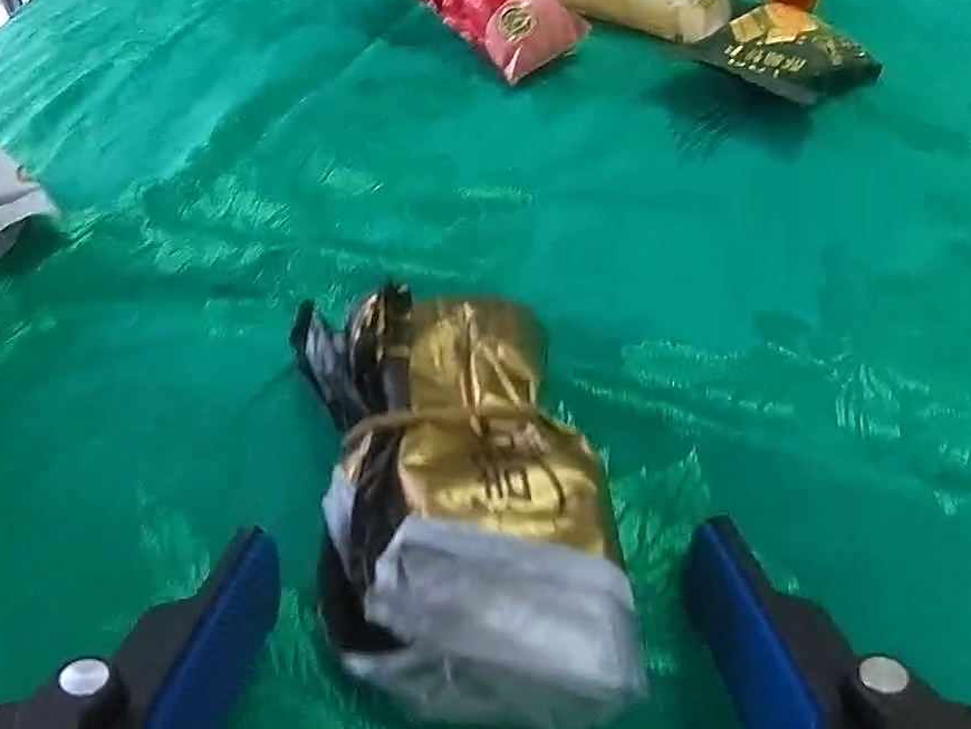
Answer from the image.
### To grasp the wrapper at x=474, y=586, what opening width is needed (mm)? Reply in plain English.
The real-world width of the wrapper at x=474, y=586 is close to 44 millimeters.

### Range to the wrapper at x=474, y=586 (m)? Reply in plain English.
The z-distance from the camera to the wrapper at x=474, y=586 is 0.090 meters.

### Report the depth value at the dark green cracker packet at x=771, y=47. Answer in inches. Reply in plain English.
The dark green cracker packet at x=771, y=47 appears at a camera distance of 7.8 inches.

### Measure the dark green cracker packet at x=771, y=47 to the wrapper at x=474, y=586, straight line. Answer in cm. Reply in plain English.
Taking depth into account, the dark green cracker packet at x=771, y=47 and the wrapper at x=474, y=586 are 20.2 centimeters apart.

